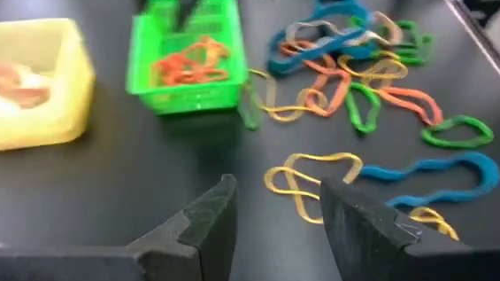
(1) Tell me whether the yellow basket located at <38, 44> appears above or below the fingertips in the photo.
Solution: Above
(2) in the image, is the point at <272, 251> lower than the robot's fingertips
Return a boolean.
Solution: True
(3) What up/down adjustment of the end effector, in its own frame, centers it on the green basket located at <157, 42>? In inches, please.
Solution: 1.8 inches up
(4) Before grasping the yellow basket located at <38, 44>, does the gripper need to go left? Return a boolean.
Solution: True
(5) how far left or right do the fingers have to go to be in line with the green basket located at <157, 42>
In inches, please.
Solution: 5.2 inches to the left
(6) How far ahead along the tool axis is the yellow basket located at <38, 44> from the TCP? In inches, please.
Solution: ~9.6 inches
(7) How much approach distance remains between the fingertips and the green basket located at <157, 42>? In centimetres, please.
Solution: ~27.7 centimetres
